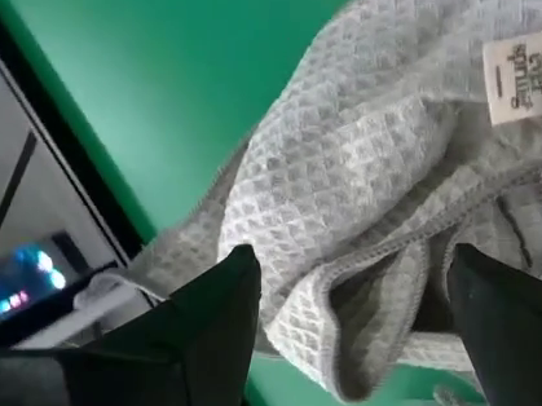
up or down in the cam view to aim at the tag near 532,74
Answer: up
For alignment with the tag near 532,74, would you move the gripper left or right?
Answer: right
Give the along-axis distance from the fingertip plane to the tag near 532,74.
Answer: ~2.2 centimeters
